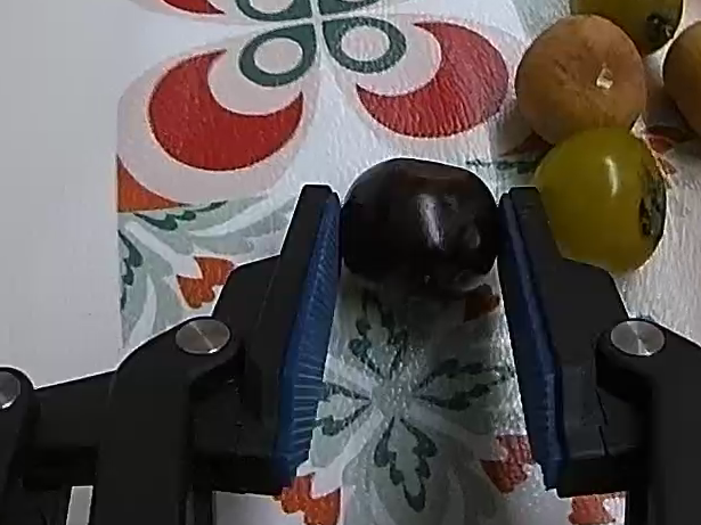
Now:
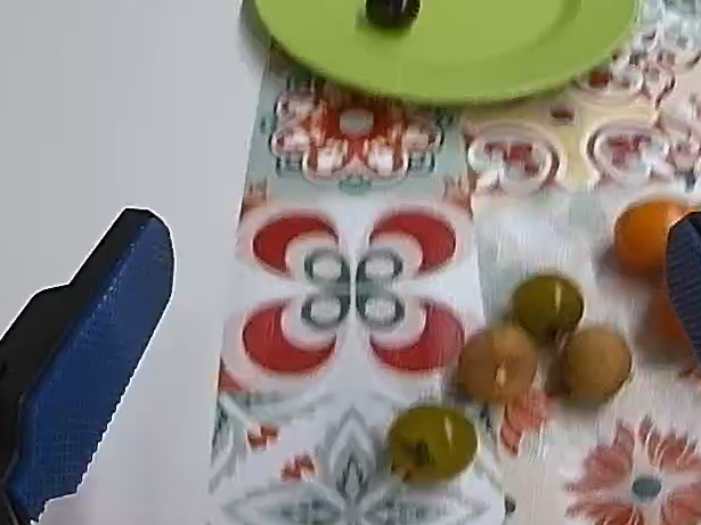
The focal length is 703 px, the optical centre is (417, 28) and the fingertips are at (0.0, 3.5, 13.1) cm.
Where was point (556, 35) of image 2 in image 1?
out of view
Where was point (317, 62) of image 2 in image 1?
out of view
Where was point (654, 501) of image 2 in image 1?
out of view
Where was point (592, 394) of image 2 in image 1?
out of view
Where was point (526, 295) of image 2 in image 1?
out of view
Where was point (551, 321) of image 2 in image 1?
[648, 8]
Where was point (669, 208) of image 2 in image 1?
out of view
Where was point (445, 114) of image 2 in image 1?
out of view
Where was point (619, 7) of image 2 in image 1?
out of view
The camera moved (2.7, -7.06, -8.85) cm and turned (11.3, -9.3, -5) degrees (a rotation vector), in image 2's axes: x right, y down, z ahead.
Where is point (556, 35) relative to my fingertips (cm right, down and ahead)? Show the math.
Same point in image 1: out of view, so can't triangulate
Estimated depth: about 36.2 cm
Right of the camera = (x - centre x) * depth / focal length = (556 - 417) * 36.2 / 703 = 7.2 cm
Down from the camera = (y - centre y) * depth / focal length = (35 - 28) * 36.2 / 703 = 0.4 cm
From the fingertips = (right, down, depth) - fingertips = (7.2, 0.4, 36.2) - (0.0, 3.5, 13.1) = (7.2, -3.1, 23.1) cm
Between the fingers? no
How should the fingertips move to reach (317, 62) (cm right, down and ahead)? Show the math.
Same point in image 1: out of view, so can't triangulate
Estimated depth: about 33.1 cm
Right of the camera = (x - centre x) * depth / focal length = (317 - 417) * 33.1 / 703 = -4.7 cm
Down from the camera = (y - centre y) * depth / focal length = (62 - 28) * 33.1 / 703 = 1.6 cm
From the fingertips = (right, down, depth) - fingertips = (-4.7, 1.6, 33.1) - (0.0, 3.5, 13.1) = (-4.7, -1.9, 20.0) cm
Between the fingers? no
